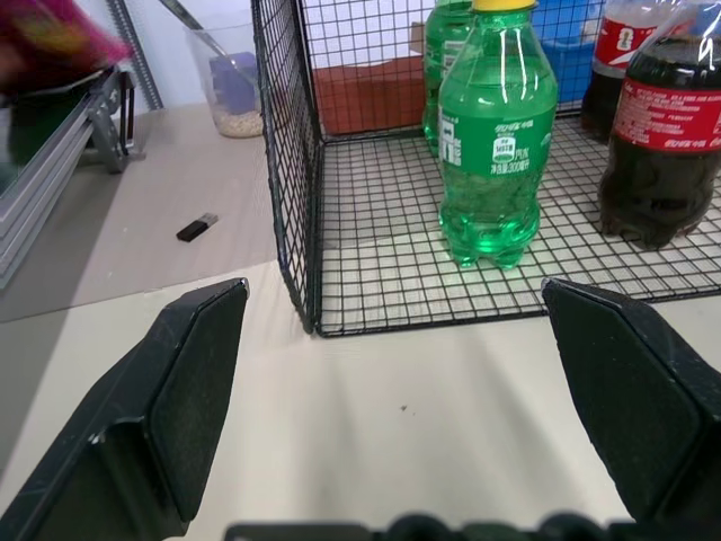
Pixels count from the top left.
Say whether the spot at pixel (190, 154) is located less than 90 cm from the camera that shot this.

Yes.

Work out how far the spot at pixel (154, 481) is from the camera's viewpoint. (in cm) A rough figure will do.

I'd estimate 6 cm.

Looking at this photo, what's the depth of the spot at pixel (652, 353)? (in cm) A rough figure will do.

7 cm or so.

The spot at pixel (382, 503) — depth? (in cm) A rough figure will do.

Depth: 19 cm.

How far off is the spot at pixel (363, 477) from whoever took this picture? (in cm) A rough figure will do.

Maybe 19 cm.

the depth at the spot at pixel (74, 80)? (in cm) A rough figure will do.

The depth is 45 cm.

